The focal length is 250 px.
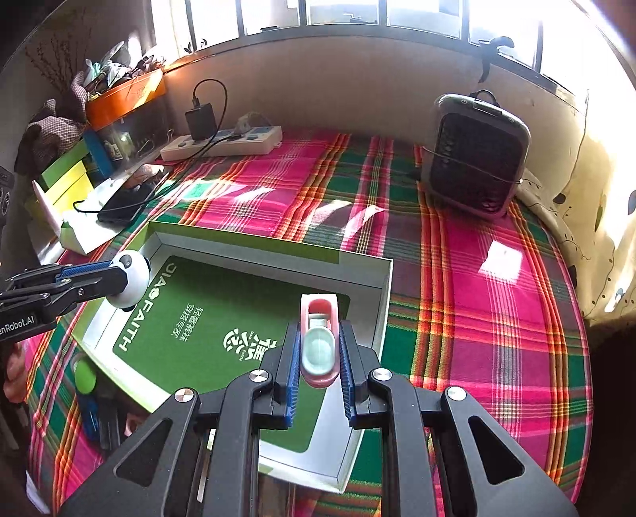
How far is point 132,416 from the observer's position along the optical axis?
10.8 centimetres

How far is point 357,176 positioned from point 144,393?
332 mm

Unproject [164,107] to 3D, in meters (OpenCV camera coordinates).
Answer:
(-0.399, -0.419, 0.447)

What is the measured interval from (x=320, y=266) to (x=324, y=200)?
0.112 m

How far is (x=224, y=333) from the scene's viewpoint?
0.559 feet

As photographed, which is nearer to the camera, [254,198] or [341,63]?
[254,198]

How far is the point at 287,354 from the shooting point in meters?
0.089

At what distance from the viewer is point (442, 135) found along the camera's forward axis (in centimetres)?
20.3

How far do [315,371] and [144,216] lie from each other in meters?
0.324

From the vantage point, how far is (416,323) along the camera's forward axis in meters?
0.170

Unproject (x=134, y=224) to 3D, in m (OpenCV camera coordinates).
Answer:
(-0.257, -0.059, 0.271)

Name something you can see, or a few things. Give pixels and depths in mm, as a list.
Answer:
- small grey heater (475, 155): 194 mm
- panda ball (131, 278): 139 mm

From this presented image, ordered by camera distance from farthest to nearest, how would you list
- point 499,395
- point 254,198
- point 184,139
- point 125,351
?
point 184,139
point 254,198
point 125,351
point 499,395

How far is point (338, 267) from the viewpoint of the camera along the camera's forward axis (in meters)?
0.181

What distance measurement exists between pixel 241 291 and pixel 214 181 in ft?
0.662

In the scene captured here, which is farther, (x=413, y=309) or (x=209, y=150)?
(x=209, y=150)

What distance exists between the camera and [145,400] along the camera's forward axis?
0.130 metres

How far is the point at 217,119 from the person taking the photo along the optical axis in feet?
1.494
